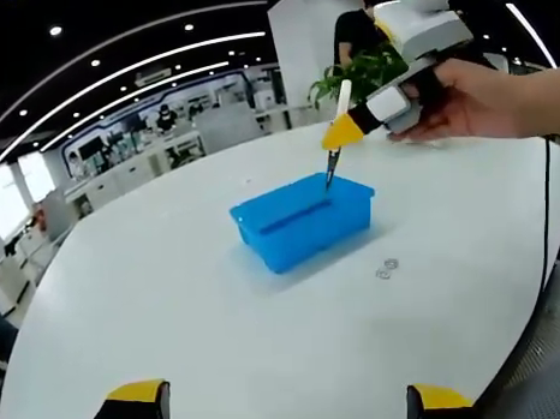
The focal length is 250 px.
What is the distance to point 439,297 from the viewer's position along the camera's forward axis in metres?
0.20

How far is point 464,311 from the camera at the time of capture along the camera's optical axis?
0.18m

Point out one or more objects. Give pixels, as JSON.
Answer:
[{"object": "container", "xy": [301, 221]}, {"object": "tweezers", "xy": [333, 165]}]

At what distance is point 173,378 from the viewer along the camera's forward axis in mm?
186

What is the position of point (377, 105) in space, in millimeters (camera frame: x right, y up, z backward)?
(77, 89, -186)

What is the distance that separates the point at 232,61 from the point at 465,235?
16.355ft

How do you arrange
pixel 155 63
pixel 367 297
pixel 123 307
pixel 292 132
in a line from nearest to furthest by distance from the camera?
pixel 367 297, pixel 123 307, pixel 292 132, pixel 155 63

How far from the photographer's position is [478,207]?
1.073 feet

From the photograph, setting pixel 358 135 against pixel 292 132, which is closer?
pixel 358 135

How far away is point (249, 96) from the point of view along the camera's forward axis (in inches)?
175.15

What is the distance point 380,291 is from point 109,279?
1.449 feet

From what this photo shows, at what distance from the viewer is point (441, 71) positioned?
0.15m

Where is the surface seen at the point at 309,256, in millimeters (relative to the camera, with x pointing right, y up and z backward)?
(36, -56, -301)

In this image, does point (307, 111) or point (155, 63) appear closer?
point (307, 111)

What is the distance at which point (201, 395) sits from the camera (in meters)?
0.17

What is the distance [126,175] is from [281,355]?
2.58m

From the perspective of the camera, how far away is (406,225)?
1.058 ft

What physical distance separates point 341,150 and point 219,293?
0.55m
